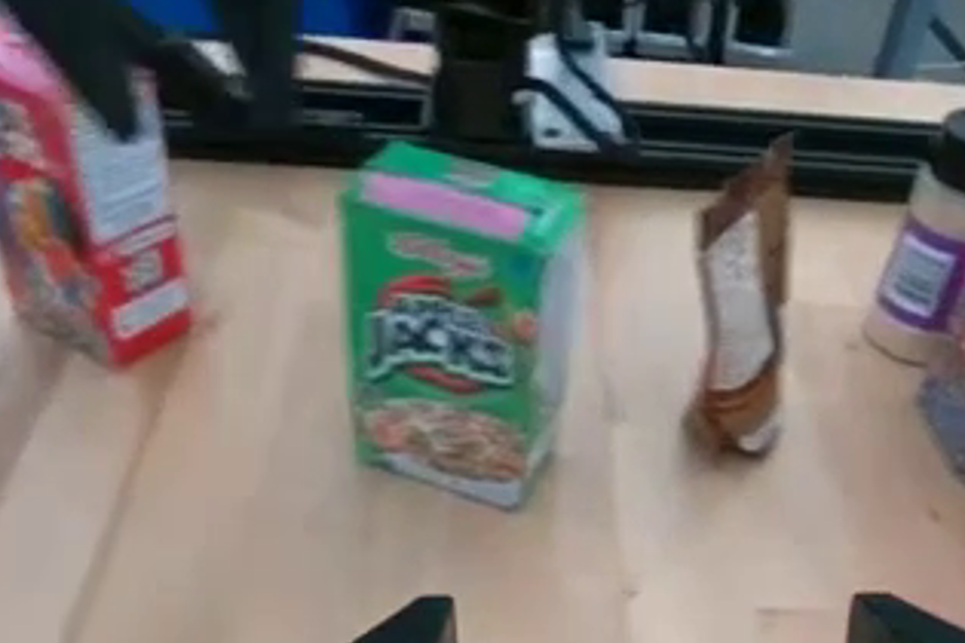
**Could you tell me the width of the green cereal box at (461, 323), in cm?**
8.0 cm

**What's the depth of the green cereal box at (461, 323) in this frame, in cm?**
33.6 cm

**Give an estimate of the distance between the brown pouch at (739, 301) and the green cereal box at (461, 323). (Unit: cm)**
10.8 cm

